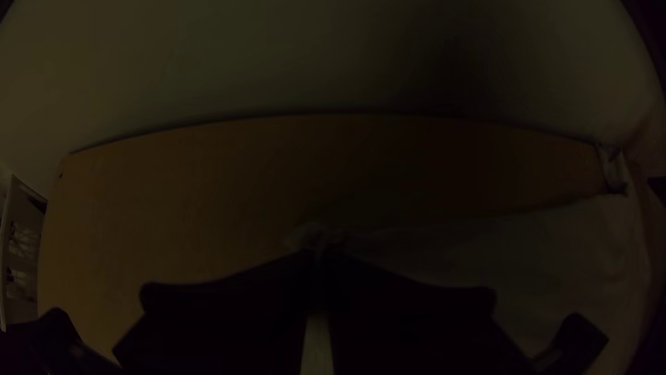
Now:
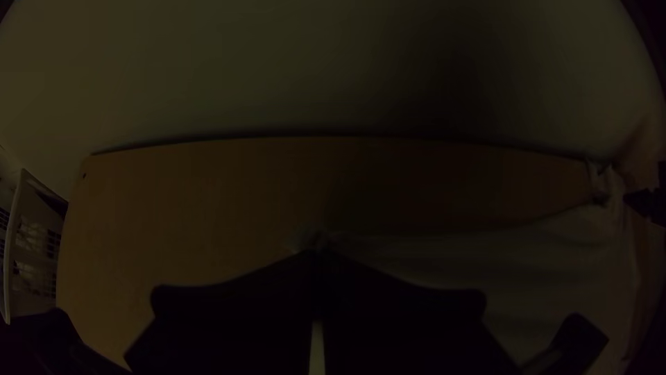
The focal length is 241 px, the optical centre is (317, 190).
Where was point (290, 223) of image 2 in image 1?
[257, 222]
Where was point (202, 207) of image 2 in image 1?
[161, 205]
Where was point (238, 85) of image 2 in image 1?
[201, 62]
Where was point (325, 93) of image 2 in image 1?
[301, 64]
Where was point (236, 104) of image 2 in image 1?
[201, 85]
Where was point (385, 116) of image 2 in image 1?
[375, 90]
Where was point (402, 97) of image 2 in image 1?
[394, 66]
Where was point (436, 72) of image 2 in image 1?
[434, 35]
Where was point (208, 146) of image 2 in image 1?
[171, 135]
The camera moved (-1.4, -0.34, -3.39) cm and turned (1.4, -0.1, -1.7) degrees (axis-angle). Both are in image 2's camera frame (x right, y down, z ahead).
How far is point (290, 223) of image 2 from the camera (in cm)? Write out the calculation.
Match in image 1: (257, 222)
Lens distortion: small
Corrected for the turn = (257, 222) rotated by (-1.4, 0.1, 1.7) degrees = (256, 226)
Disparity in x = 256 - 290 = -34 px
Pixels from centre = 256 - 317 = -61 px
Depth = (focal length × move right - pixels from centre × move ahead) / disparity = (241 × (-1.4) - (-61) × (-3.39)) / (-34) = (-337.4 - 206.79) / (-34) = -544.19 / (-34) = 16.0 cm
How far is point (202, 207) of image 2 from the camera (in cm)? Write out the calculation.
Match in image 1: (161, 205)
Lens distortion: too large to triangulate
Estimated depth ≈ 16.3 cm
